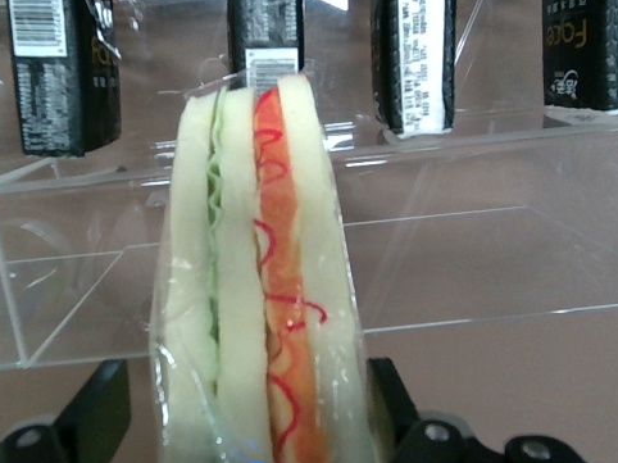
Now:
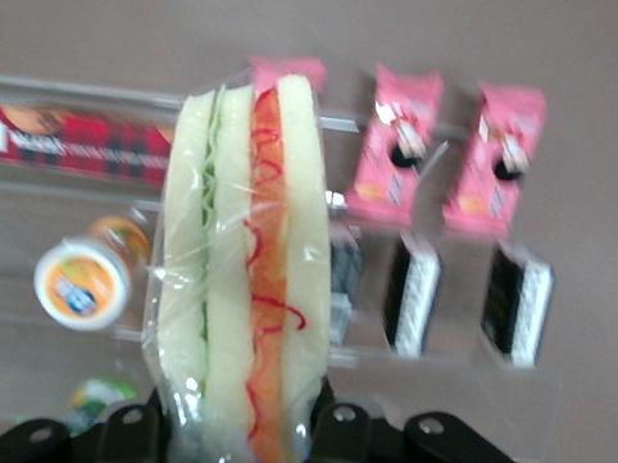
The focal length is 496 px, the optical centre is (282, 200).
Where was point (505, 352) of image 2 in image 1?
[603, 106]
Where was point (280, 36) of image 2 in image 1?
out of view
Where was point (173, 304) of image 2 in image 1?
moved
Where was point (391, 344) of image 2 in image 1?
[395, 131]
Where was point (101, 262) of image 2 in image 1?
out of view
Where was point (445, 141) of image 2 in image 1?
out of view
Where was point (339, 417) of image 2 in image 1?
on the gripper
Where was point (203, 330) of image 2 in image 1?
moved
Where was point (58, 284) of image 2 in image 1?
out of view
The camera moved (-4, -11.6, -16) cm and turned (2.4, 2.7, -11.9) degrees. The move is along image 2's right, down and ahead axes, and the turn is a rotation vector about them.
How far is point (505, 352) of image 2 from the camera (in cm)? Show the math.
Same point in image 1: (603, 106)
Lens distortion: small
Corrected for the turn = (603, 106) rotated by (-2.4, -2.7, 11.9) degrees = (579, 193)
Shift in y = 193 − 352 = -159 px
Pixels from centre = 193 − 200 = -7 px
Depth = (focal length × move down − pixels from centre × move ahead) ÷ shift = (496 × (-11.6) − (-7) × (-16)) ÷ (-159) = (-5753.6 − 112) ÷ (-159) = -5865.6 ÷ (-159) = 36.9 cm
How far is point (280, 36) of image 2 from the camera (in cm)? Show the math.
Same point in image 1: out of view, so can't triangulate
Depth by eye ≈ 45.2 cm
